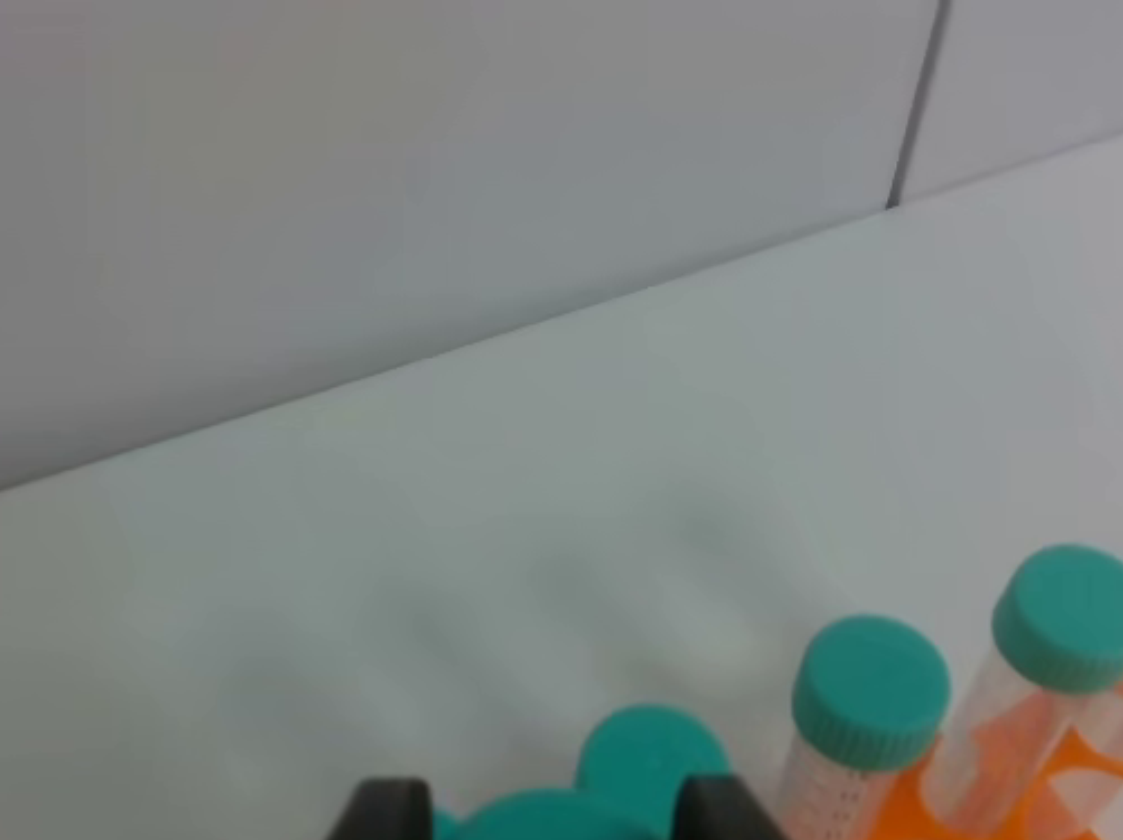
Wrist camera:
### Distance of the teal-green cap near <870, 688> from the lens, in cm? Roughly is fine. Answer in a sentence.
The estimated depth of the teal-green cap near <870, 688> from the camera is 22cm.

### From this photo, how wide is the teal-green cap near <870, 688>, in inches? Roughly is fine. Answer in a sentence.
The width of the teal-green cap near <870, 688> is 1in.

